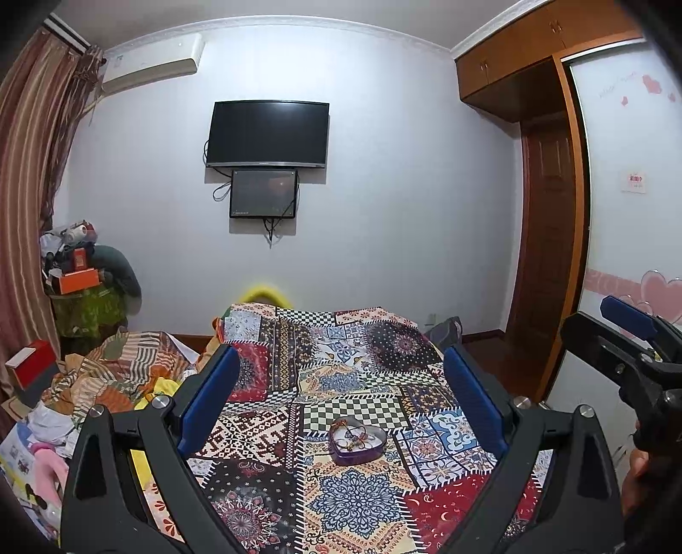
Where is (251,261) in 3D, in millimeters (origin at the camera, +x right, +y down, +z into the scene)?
(-562, -85, 1566)

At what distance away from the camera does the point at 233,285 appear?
1.57 m

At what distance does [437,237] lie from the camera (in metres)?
1.81

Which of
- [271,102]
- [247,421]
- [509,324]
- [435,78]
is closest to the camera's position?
[247,421]

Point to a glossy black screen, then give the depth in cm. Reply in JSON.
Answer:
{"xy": [267, 134], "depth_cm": 135.9}

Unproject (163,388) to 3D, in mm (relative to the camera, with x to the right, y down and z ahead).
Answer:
(-511, 325, 570)

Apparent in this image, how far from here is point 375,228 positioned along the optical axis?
5.559 feet

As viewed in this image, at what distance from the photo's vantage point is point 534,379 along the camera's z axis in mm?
1457

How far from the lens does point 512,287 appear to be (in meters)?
2.01

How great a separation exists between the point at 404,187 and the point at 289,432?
64.03 inches

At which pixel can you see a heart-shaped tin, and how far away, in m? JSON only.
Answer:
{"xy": [357, 441], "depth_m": 0.382}

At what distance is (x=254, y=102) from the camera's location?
4.241 ft

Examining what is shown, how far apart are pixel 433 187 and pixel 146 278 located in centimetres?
209.6

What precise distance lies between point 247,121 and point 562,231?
7.581ft

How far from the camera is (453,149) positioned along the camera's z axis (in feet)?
5.56

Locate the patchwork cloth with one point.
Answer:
[354, 503]

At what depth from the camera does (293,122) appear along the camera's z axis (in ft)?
4.51

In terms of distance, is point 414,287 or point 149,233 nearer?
point 149,233

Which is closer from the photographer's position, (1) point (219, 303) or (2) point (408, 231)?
(1) point (219, 303)

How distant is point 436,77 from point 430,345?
198.2 cm
